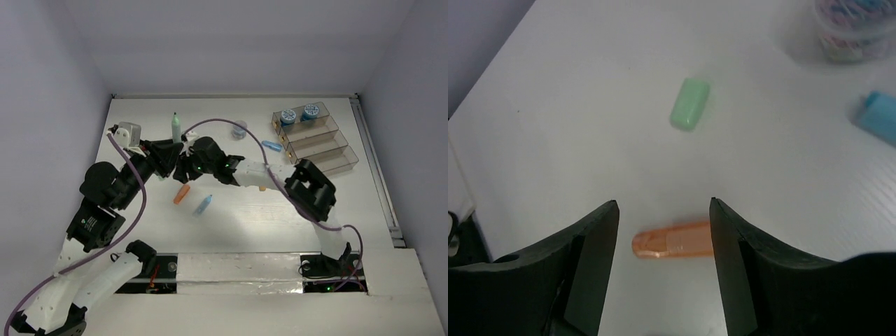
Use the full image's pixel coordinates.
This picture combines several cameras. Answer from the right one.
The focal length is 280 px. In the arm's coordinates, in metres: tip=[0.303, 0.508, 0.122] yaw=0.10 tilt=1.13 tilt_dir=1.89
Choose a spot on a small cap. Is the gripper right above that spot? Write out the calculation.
Small cap: at (691, 103)
Spot straight below the gripper: (710, 213)
Offset right in the image ≈ -0.010 m
Offset up in the image ≈ 0.093 m
Image right, in the arm's axes = (cos(yaw), sin(yaw)) = (cos(0.10), sin(0.10)) = (0.995, 0.100)
Image up, in the arm's axes = (-sin(yaw), cos(yaw)) = (-0.100, 0.995)
Move = offset right × image right + offset up × image up = -0.010 × (0.995, 0.100) + 0.093 × (-0.100, 0.995) = (-0.019, 0.092) m
New position = tip + move = (0.303, 0.508) + (-0.019, 0.092) = (0.284, 0.600) m
Length of the move = √((-0.019)² + 0.092²) = 0.094 m
Lined up (within 0.02 m)? 0.094 ≥ 0.02, so no
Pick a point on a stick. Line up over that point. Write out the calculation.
Stick: at (672, 241)
Spot straight below the gripper: (710, 213)
Offset right in the image ≈ -0.029 m
Offset up in the image ≈ -0.022 m
Image right, in the arm's axes = (cos(yaw), sin(yaw)) = (cos(0.10), sin(0.10)) = (0.995, 0.100)
Image up, in the arm's axes = (-sin(yaw), cos(yaw)) = (-0.100, 0.995)
Move = offset right × image right + offset up × image up = -0.029 × (0.995, 0.100) + (-0.022) × (-0.100, 0.995) = (-0.027, -0.025) m
New position = tip + move = (0.303, 0.508) + (-0.027, -0.025) = (0.276, 0.483) m
Length of the move = √((-0.027)² + (-0.025)²) = 0.037 m
Already lined up (within 0.02 m)? 0.037 ≥ 0.02, so no
